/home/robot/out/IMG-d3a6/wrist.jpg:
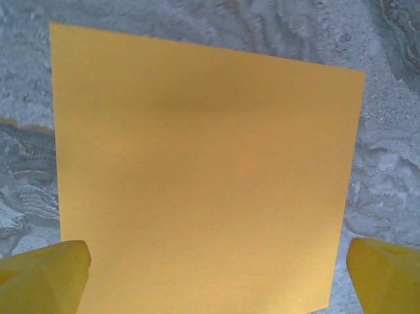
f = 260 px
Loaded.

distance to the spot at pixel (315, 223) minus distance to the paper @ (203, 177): 4.2 cm
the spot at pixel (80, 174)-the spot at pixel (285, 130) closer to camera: The spot at pixel (80, 174)
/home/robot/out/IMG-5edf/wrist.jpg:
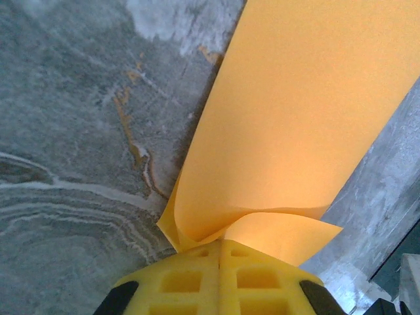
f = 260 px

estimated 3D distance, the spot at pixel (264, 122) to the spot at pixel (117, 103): 3.8 cm
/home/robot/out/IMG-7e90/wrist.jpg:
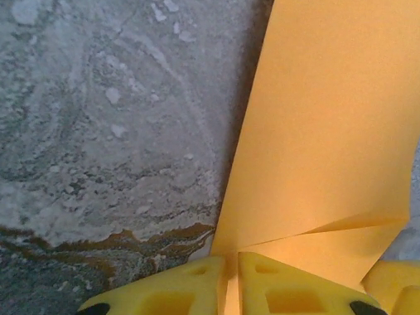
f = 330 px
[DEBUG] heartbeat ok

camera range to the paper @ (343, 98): 9.4 cm
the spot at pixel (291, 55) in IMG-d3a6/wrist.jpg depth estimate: 15.9 cm
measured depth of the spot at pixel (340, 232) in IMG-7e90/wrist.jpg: 12.2 cm
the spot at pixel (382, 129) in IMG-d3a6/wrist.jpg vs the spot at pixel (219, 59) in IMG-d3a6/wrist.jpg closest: The spot at pixel (219, 59) in IMG-d3a6/wrist.jpg
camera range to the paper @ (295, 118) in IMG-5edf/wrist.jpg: 7.7 cm
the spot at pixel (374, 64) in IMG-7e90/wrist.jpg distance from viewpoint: 9.7 cm
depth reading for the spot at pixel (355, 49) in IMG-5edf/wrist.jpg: 7.7 cm
